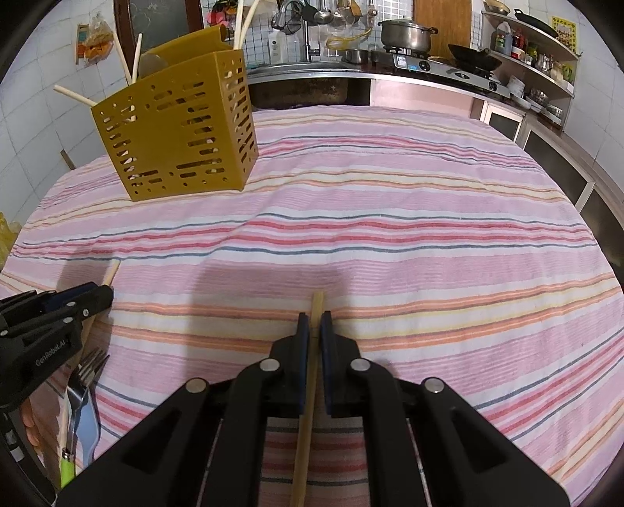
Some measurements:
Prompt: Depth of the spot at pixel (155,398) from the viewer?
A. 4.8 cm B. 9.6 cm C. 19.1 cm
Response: B

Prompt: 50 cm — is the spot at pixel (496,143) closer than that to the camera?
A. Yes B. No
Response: A

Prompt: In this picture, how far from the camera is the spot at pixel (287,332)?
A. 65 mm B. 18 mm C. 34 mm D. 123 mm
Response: D

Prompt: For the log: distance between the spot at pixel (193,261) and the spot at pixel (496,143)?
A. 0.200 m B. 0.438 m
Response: B

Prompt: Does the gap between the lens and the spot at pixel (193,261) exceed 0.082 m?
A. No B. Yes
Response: B

